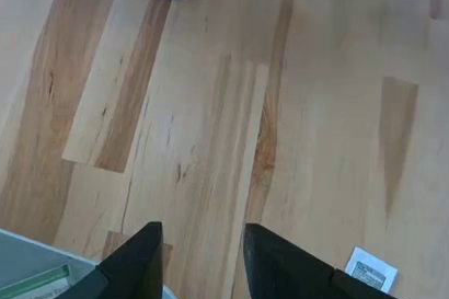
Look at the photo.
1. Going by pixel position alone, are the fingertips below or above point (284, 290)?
above
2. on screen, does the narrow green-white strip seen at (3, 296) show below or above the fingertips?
below
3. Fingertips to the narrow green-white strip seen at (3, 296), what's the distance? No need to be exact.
roughly 16 cm
